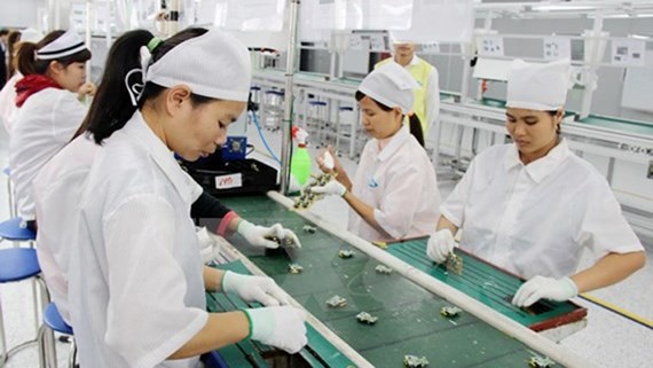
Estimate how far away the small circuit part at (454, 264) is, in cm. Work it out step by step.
Endpoints: (454, 252), (454, 274)
Actual span ≈ 6.1 cm
Apparent span = 274 - 252 = 22 px
Focal length ≈ 530 px
Depth = focal length · actual span / apparent span = 530 · 6.1 / 22 = 147.0 cm
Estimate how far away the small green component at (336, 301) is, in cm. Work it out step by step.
Endpoints: (325, 302), (347, 302)
Actual span ≈ 4.9 cm
Apparent span = 347 - 325 = 22 px
Depth = focal length · actual span / apparent span = 530 · 4.9 / 22 = 118.0 cm
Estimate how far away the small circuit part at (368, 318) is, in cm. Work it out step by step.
Endpoints: (356, 315), (377, 321)
Actual span ≈ 4.8 cm
Apparent span = √((377 - 356)² + (321 - 315)²) = 22 px
Depth = focal length · actual span / apparent span = 530 · 4.8 / 22 = 115.6 cm
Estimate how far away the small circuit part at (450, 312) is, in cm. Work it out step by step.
Endpoints: (439, 311), (461, 311)
Actual span ≈ 5.0 cm
Apparent span = 461 - 439 = 22 px
Depth = focal length · actual span / apparent span = 530 · 5.0 / 22 = 120.5 cm
